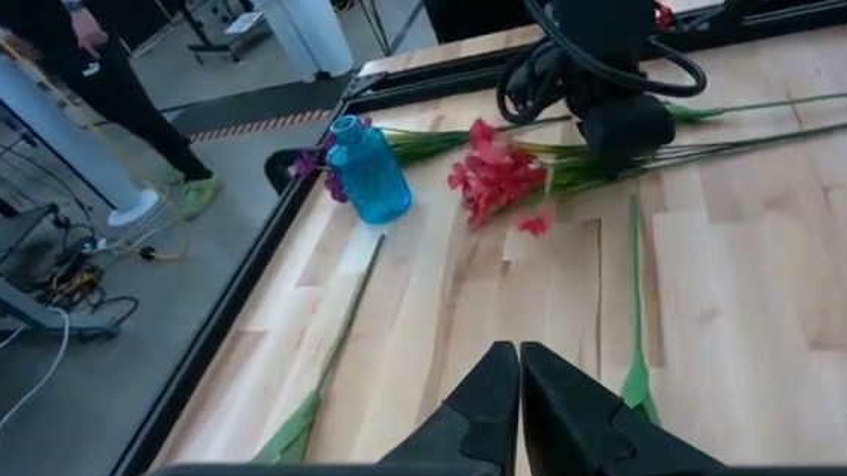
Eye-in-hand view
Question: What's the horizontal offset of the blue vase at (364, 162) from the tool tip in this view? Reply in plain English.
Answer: Lining my fingers up with the blue vase at (364, 162) takes a sideways move of 4.8 inches left.

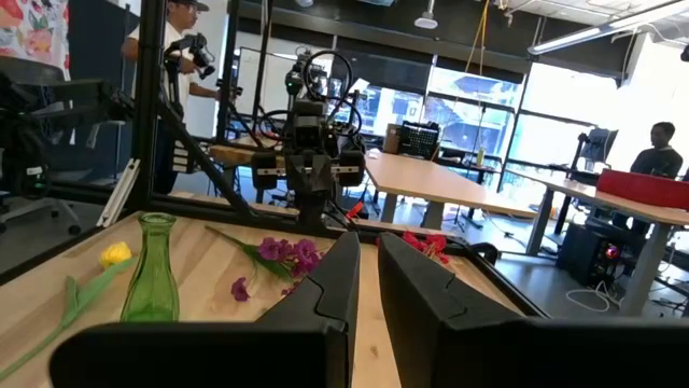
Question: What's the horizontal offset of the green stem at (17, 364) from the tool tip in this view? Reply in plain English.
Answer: Lining my fingers up with the green stem at (17, 364) takes a sideways move of 11.7 inches left.

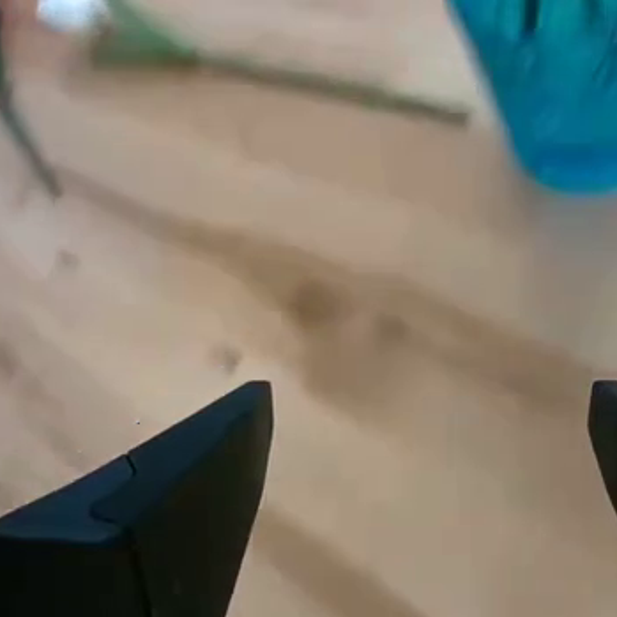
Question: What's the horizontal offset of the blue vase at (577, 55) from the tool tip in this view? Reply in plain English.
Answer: Lining my fingers up with the blue vase at (577, 55) takes a sideways move of 1.6 inches right.

